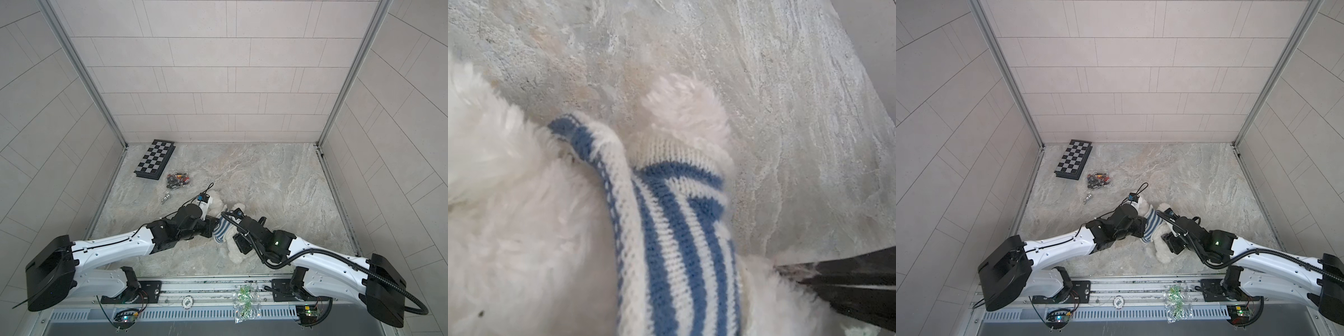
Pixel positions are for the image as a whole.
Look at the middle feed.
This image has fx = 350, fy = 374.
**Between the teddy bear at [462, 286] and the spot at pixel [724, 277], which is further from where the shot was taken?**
spot at pixel [724, 277]

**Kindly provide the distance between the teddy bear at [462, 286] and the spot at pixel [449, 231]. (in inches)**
0.7

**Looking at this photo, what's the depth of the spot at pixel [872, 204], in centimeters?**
44.7

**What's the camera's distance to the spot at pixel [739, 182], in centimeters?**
32.2

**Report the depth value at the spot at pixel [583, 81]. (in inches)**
10.0

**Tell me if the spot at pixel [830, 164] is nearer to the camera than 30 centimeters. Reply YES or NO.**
NO

